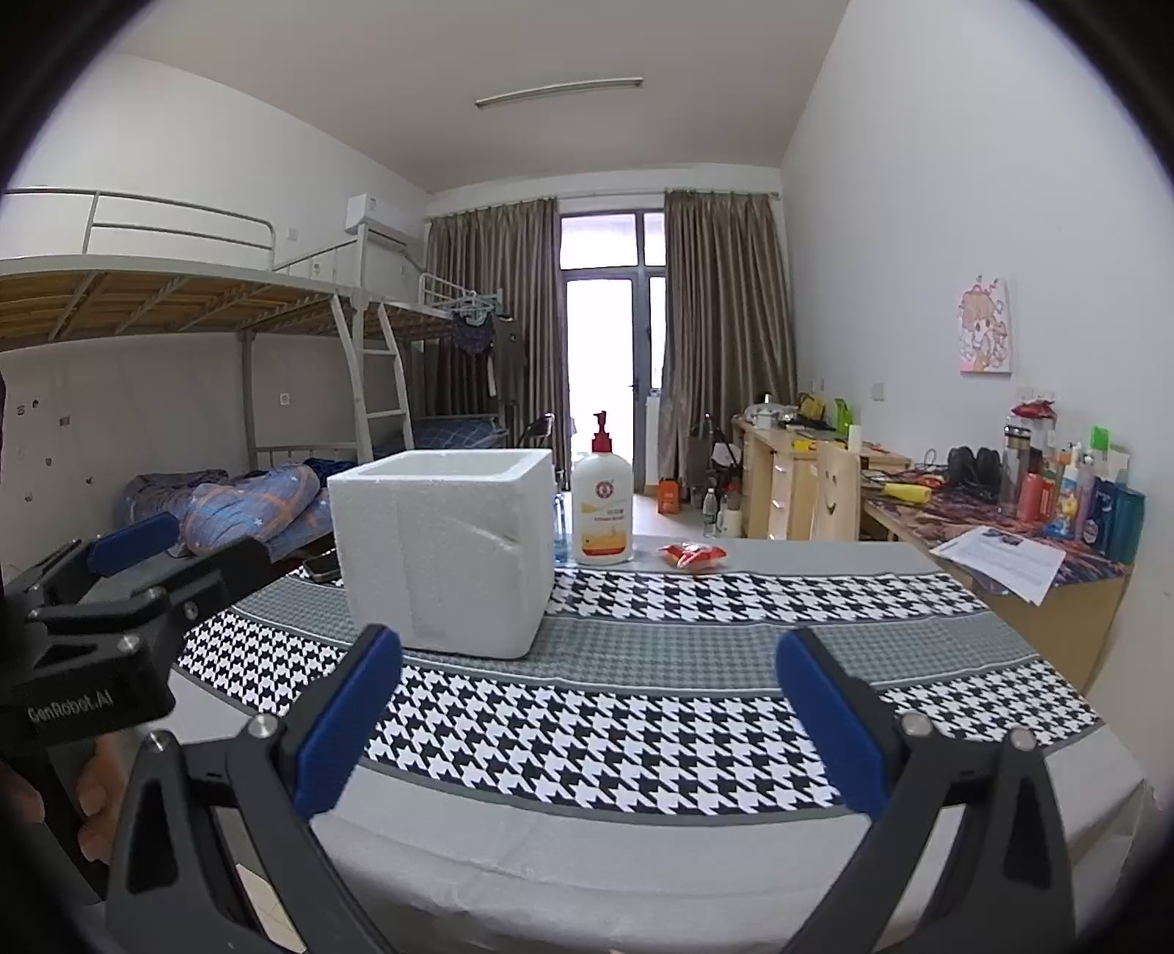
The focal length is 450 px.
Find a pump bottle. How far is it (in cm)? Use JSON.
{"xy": [602, 505], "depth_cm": 56.8}
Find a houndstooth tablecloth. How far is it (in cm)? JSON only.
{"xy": [624, 704], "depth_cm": 31.9}
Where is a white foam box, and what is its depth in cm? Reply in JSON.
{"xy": [447, 547], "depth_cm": 35.1}
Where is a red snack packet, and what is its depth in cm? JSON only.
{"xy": [692, 555], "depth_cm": 55.9}
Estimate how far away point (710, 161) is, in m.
3.146
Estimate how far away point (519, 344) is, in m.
3.726
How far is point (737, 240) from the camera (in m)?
3.286
